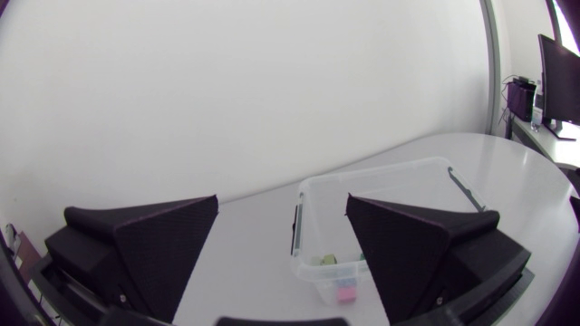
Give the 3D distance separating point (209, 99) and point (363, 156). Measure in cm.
55.4 cm

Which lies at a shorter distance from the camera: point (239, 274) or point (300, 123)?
point (239, 274)

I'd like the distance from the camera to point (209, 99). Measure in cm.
52.7 cm

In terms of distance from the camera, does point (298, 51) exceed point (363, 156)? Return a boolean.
false

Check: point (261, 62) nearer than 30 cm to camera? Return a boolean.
false

